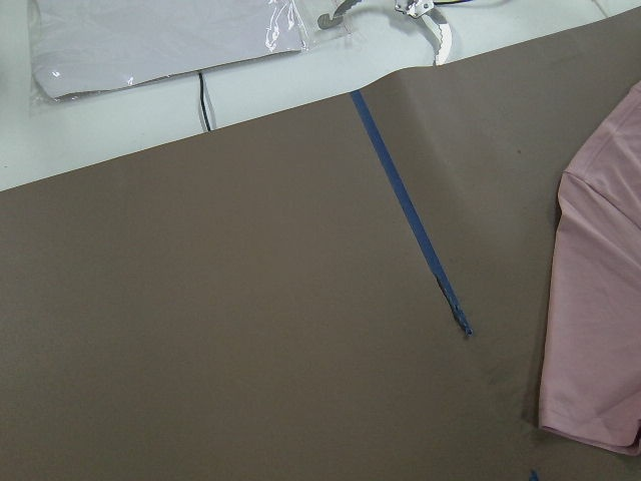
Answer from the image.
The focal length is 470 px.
Input: Please identify which of the spot at pixel (604, 390) and the spot at pixel (174, 176) is nearest the camera.
Output: spot at pixel (604, 390)
Input: Please identify which of the spot at pixel (356, 382) and the spot at pixel (410, 87) is nearest the camera.
Output: spot at pixel (356, 382)
Input: Please identify which of the spot at pixel (400, 127) and the spot at pixel (502, 306) is nearest the camera.
Output: spot at pixel (502, 306)
Input: distance from camera to the spot at pixel (62, 233)? Give it in mm. Number only.
Output: 401
Input: Please compute the straight-line distance between the spot at pixel (410, 87) and the spot at pixel (174, 176). Give it in mm. Number only.
Output: 241
